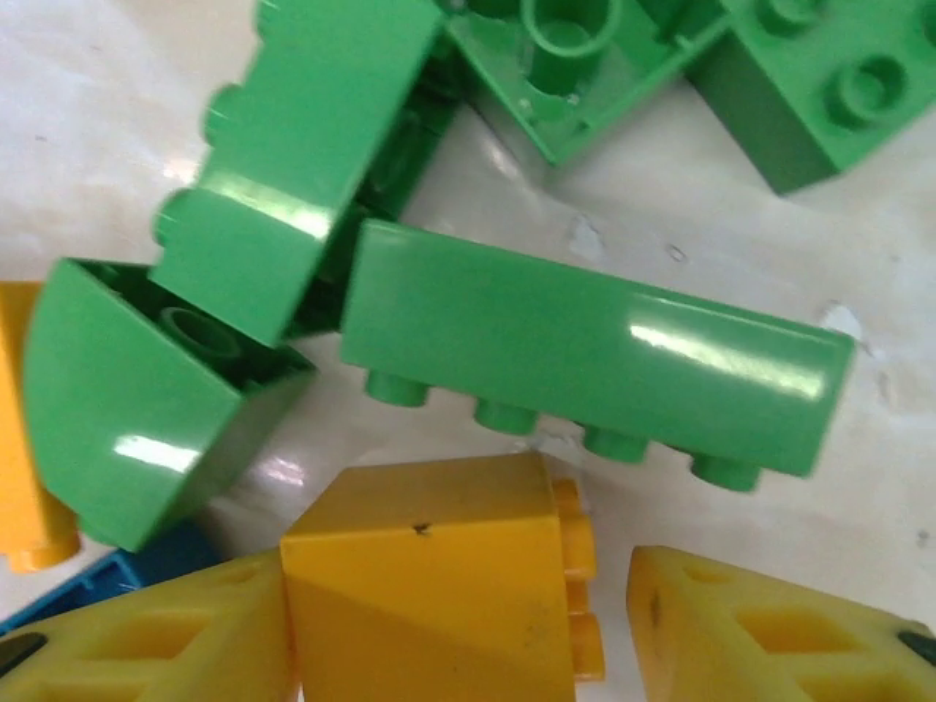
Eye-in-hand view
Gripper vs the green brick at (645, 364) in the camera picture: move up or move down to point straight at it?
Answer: For the jaws to point directly at the green brick at (645, 364), the camera frame direction is up.
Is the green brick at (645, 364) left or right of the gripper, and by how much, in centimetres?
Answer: The arm's lateral step to align the jaws with the green brick at (645, 364) is 2cm right.
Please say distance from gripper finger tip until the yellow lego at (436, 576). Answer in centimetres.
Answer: Distance from the claw tips to the yellow lego at (436, 576) is estimated at 2cm.
